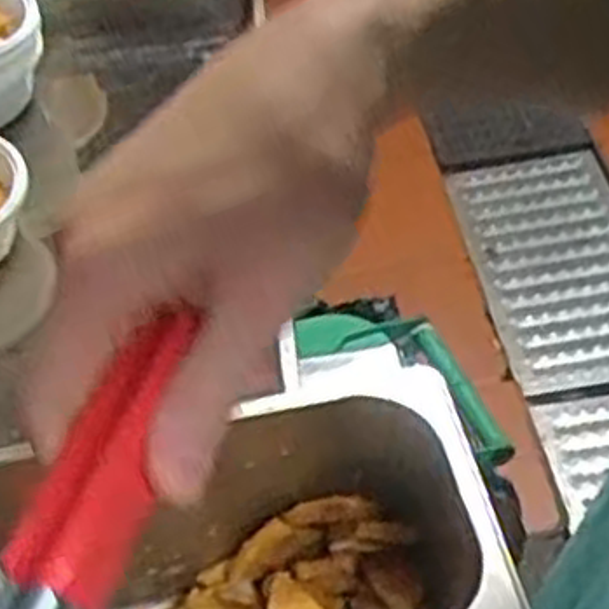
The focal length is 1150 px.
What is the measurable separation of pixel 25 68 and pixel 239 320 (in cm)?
74.3

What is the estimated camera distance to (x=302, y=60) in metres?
0.321

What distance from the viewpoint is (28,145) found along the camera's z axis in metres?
1.086

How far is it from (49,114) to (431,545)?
65.2 centimetres

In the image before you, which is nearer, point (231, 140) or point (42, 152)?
point (231, 140)

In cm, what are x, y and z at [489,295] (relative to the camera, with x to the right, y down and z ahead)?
(31.3, -1.3, 196.7)

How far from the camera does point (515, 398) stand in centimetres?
181.6

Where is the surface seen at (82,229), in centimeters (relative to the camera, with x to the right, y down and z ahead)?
(-5.8, -2.0, 30.5)

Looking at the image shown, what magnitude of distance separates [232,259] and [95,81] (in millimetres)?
847

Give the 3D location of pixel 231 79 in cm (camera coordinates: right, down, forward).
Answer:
(-2.0, -6.0, 31.8)

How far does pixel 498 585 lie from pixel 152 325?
288 millimetres

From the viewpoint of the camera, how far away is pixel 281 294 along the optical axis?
30.3 cm

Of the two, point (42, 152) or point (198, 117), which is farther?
point (42, 152)

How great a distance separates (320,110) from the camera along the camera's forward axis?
30.3 cm

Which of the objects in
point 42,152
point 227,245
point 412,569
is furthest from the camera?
point 42,152

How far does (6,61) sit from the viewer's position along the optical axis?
0.963 meters

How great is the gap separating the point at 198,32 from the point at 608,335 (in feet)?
3.379

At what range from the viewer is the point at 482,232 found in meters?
2.003

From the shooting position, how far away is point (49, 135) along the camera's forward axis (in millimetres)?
1096

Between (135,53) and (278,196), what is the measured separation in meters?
0.844

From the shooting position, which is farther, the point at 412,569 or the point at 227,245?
the point at 412,569

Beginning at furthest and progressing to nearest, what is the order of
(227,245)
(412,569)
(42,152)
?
(42,152), (412,569), (227,245)

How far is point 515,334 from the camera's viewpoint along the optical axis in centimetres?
190.8
